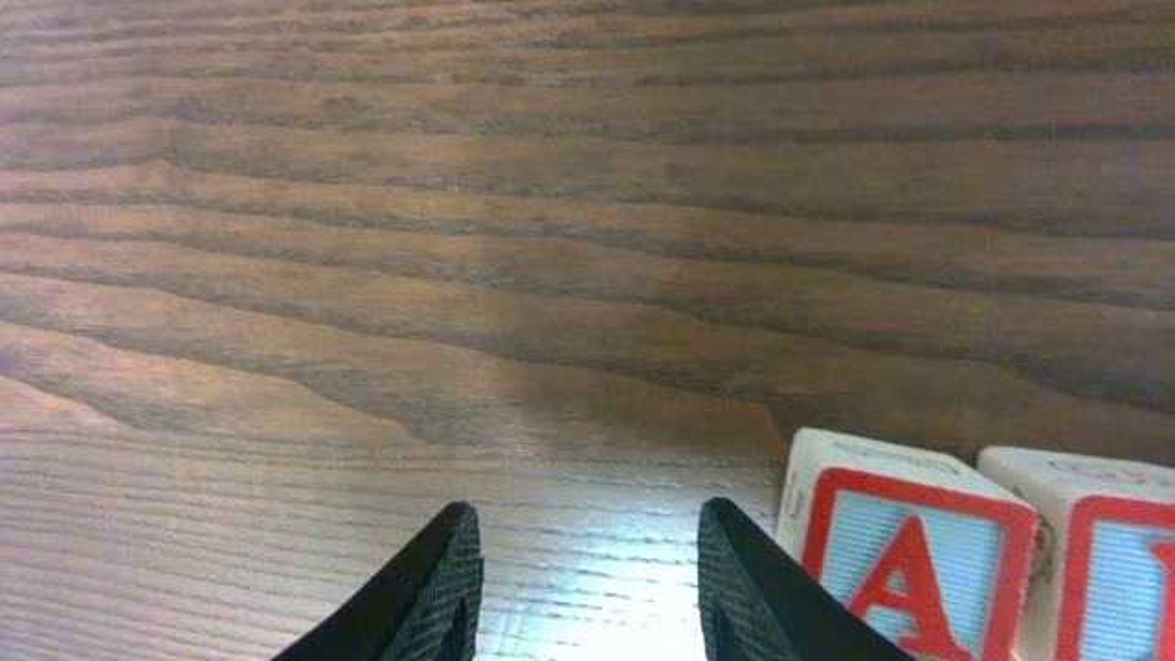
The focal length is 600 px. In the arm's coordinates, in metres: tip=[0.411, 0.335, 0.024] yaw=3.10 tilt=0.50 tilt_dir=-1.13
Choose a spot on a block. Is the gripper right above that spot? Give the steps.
Block: at (904, 529)
Going straight down, the gripper lands at: (618, 495)
Error right in the image ≈ 0.048 m
Error up in the image ≈ 0.007 m (measured parallel to the ground, though from here the point appears below the landing spot)
Image right, in the arm's axes = (cos(yaw), sin(yaw)) = (cos(3.10), sin(3.10)) = (-0.999, 0.042)
Image up, in the arm's axes = (-sin(yaw), cos(yaw)) = (-0.042, -0.999)
Move = error right × image right + error up × image up = 0.048 × (-0.999, 0.042) + 0.007 × (-0.042, -0.999) = (-0.048, -0.005) m
Target = tip + move = (0.411, 0.335) + (-0.048, -0.005) = (0.363, 0.330) m
Distance to move = √((-0.048)² + (-0.005)²) = 0.048 m
Lined up (within 0.02 m)? 0.048 ≥ 0.02, so no
